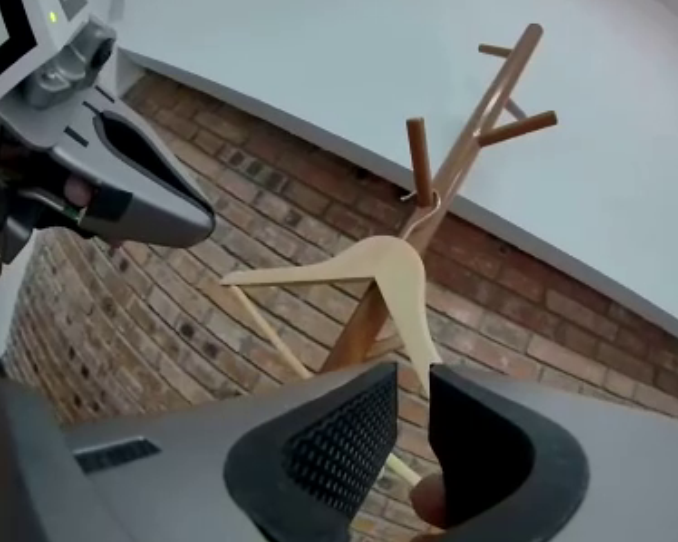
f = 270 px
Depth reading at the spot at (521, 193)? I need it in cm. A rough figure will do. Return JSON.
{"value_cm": 41}
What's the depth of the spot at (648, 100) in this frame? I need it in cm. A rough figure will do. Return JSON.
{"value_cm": 33}
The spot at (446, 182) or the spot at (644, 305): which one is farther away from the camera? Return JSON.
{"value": "spot at (644, 305)"}
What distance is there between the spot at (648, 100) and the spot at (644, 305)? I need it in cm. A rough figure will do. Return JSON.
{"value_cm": 58}
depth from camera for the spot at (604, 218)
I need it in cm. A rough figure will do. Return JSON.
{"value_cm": 36}
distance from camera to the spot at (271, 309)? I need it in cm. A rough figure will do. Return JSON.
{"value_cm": 62}
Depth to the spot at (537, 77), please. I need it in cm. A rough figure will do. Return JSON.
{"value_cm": 41}
